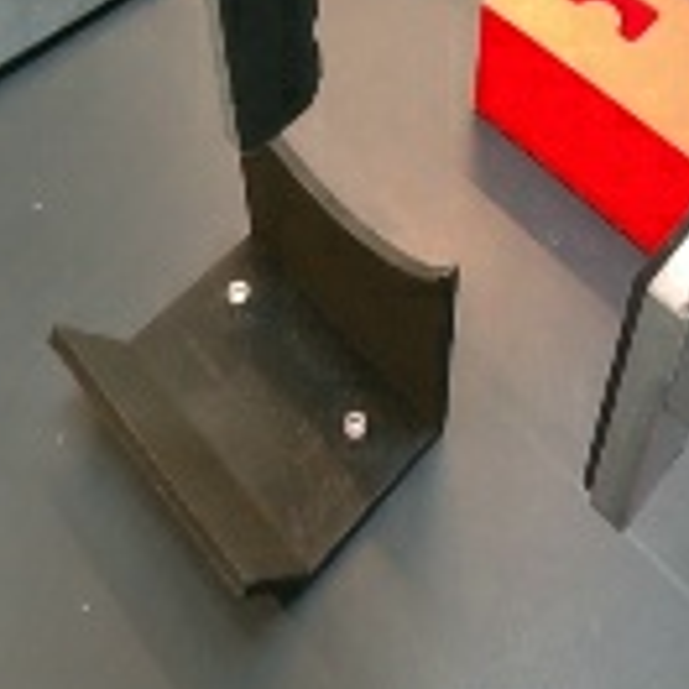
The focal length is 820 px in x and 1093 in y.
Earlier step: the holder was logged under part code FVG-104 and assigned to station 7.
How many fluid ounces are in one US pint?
16 US fluid ounces
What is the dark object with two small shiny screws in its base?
It is a dark bracket-like holder with raised sides, one of which has a curved top edge.
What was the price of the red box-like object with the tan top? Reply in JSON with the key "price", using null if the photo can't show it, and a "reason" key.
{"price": null, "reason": "The photo does not show what it cost."}
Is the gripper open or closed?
It is open.
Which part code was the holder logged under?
The holder was logged under part code FVG-104.
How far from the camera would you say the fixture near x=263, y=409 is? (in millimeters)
The camera is 343 mm from the fixture near x=263, y=409.
